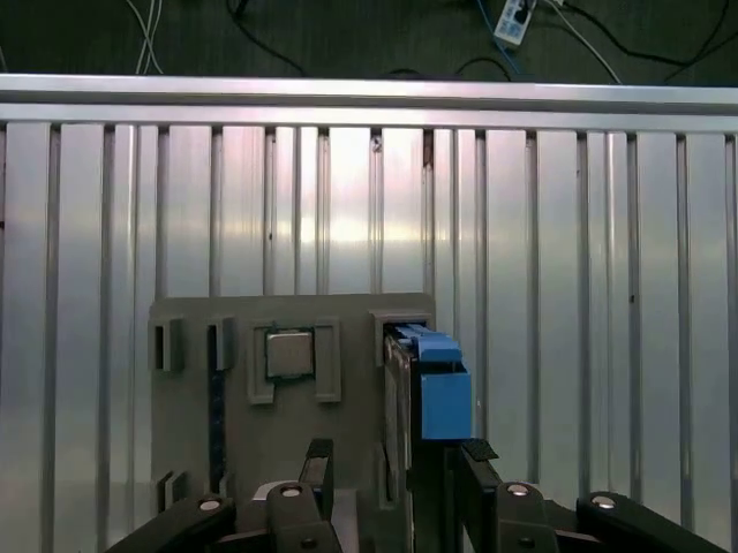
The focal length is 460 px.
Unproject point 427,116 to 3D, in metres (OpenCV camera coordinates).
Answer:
(0.047, -0.126, 0.349)

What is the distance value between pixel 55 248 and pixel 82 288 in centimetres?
3.8

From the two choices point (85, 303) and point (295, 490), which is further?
point (85, 303)

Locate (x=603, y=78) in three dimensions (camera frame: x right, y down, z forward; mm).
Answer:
(642, -549, 1224)

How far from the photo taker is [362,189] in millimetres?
347

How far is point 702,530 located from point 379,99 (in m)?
0.41

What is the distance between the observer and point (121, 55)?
3.862 ft

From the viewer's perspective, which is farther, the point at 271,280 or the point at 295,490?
the point at 271,280

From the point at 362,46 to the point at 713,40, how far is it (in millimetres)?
965

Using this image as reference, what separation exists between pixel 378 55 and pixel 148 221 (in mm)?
1032

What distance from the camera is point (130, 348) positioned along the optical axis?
336mm

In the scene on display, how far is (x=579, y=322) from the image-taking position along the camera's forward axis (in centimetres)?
35.2

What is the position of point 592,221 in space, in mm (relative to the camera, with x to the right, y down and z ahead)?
(175, -47, 353)

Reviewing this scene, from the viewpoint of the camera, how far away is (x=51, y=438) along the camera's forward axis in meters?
0.33

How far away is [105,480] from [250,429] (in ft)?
0.38

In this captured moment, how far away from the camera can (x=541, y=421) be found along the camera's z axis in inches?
13.61

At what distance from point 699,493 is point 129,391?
43.9cm

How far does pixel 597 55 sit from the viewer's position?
1225mm

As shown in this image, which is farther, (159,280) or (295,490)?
(159,280)

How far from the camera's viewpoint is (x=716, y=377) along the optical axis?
1.156 feet

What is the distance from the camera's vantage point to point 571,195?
35.3 cm
